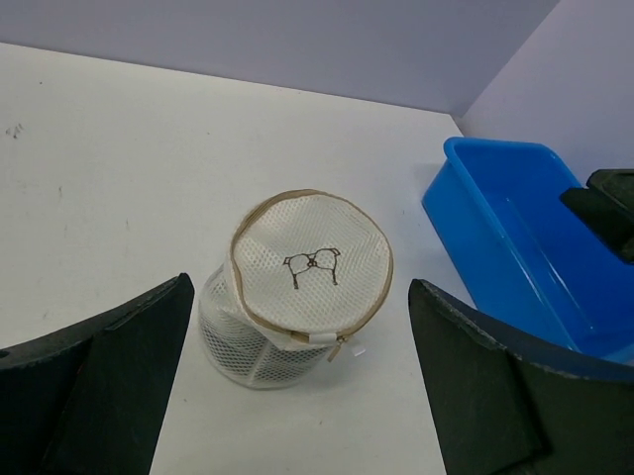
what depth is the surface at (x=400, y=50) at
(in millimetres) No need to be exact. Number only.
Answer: 755
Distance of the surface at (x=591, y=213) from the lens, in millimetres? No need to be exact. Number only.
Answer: 340
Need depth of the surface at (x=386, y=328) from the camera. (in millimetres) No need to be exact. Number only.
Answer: 534
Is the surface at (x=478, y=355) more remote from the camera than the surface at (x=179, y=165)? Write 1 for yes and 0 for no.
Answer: 0
